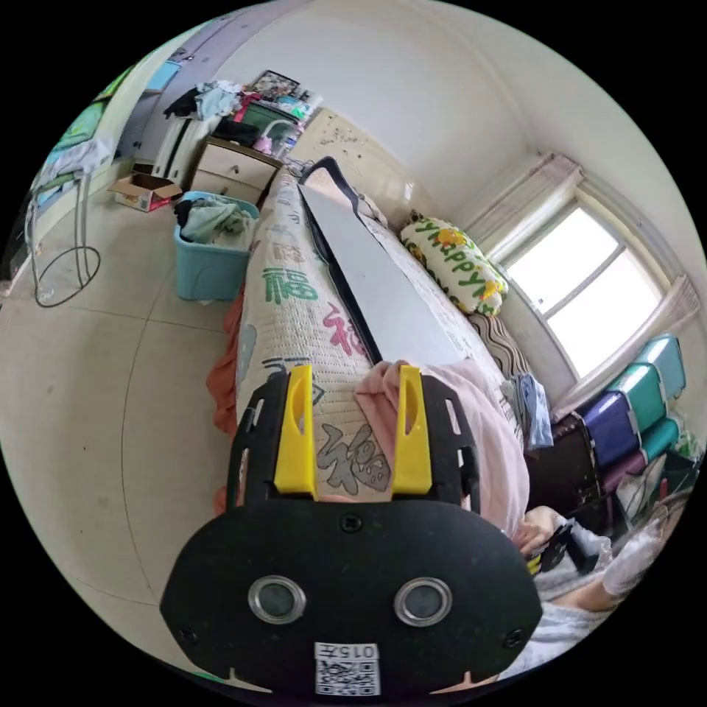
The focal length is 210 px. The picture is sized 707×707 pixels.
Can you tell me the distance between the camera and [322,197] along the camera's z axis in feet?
3.581

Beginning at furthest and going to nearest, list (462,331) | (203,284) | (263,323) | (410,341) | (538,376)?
(538,376), (462,331), (203,284), (410,341), (263,323)

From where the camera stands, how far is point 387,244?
133.8 cm

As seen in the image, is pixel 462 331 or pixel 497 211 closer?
pixel 462 331

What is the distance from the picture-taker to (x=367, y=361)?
0.380m

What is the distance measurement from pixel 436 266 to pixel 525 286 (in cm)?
123.9

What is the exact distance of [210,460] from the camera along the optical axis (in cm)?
51.6

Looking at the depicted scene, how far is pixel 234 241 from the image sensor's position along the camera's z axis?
74.2cm

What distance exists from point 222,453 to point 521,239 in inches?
127.72

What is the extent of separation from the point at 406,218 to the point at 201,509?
2.935 meters

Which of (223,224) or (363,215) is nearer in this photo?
(223,224)

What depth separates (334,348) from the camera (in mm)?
350

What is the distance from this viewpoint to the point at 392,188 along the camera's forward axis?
1799 mm

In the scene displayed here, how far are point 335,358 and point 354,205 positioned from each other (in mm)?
1671

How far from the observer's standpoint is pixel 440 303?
1215 mm

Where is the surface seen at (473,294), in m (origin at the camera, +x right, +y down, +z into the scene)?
(1.000, -0.558, 1.567)

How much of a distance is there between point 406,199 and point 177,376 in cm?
263.5

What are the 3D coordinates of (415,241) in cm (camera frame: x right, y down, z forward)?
(56.8, -114.9, 179.5)

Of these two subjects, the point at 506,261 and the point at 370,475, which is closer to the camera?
the point at 370,475

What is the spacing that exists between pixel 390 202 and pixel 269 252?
2179 millimetres

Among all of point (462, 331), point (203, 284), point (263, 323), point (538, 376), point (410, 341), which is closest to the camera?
point (263, 323)

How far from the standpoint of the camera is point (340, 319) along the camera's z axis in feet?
1.350

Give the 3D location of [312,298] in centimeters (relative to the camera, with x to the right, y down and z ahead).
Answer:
(-9.0, -12.0, 39.6)
